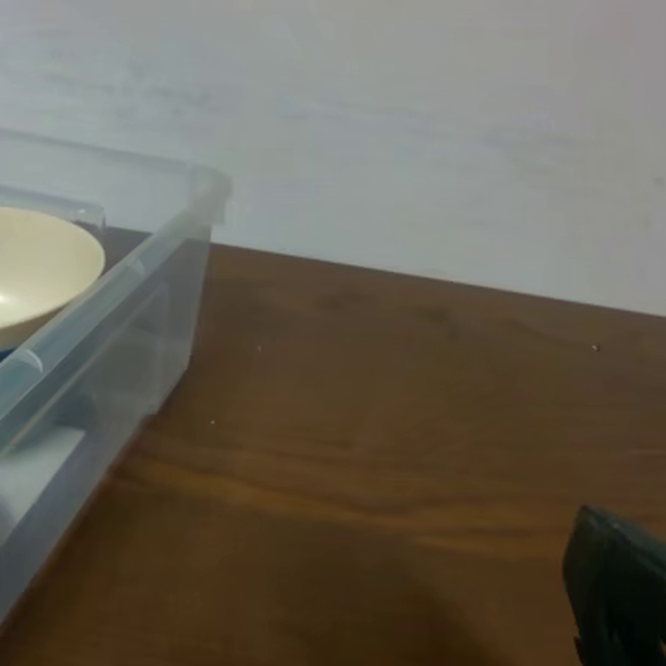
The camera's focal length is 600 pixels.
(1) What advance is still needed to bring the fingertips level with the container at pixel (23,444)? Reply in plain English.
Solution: Something like 10.3 centimeters.
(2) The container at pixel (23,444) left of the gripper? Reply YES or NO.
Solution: YES
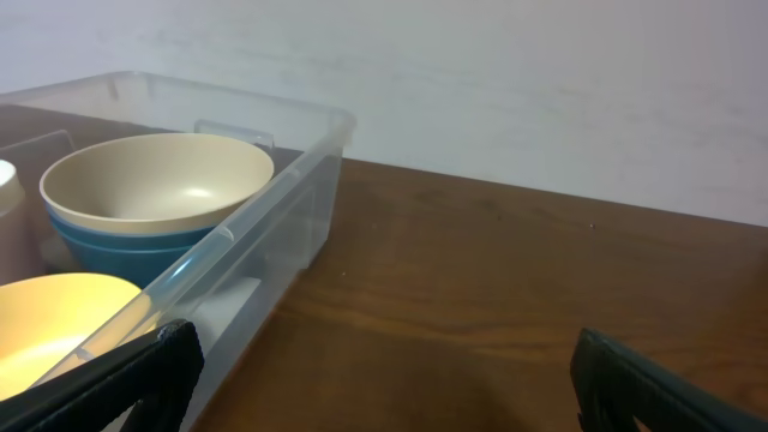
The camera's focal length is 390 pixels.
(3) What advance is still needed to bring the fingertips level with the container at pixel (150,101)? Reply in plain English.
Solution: Something like 36.2 centimeters.
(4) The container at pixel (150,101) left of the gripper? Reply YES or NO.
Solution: YES
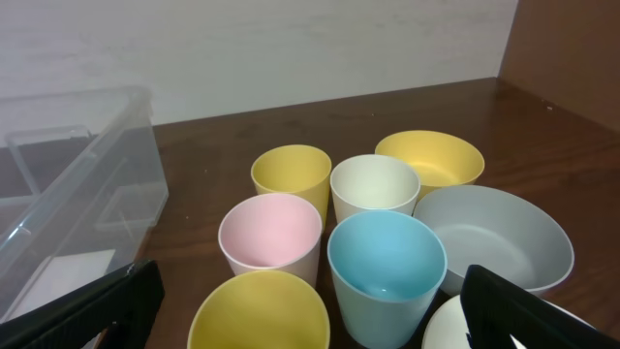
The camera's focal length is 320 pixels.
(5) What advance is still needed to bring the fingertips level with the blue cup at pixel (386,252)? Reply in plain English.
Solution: Something like 13.1 centimeters.
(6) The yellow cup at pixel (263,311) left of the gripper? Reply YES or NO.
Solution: YES
